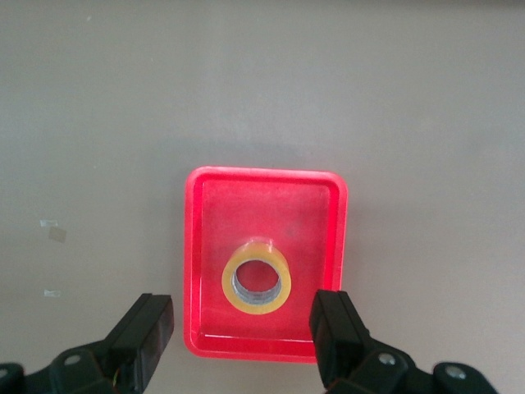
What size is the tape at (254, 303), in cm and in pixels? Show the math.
True size ≈ 11.7 cm
Opposite edges: (256, 242), (256, 313)
Size in pixels = 313 - 242 = 71 px
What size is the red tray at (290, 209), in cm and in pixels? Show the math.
True size ≈ 33.3 cm
Opposite edges: (258, 360), (267, 169)
Size in pixels = √((267 - 258)² + (360 - 169)²) = 191 px
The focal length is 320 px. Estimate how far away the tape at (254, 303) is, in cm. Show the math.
Distance from the camera = focal length × true size / size in pixels = 320 × 11.7 / 71 = 52.7 cm
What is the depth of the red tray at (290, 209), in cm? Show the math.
Distance from the camera = focal length × true size / size in pixels = 320 × 33.3 / 191 = 55.8 cm
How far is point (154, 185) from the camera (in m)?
0.56
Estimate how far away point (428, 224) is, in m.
0.55
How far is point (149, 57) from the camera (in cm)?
53.2
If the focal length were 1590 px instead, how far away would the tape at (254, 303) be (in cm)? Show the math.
Distance from the camera = focal length × true size / size in pixels = 1590 × 11.7 / 71 = 262.0 cm
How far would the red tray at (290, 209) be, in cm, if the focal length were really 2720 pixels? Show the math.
Distance from the camera = focal length × true size / size in pixels = 2720 × 33.3 / 191 = 474.2 cm
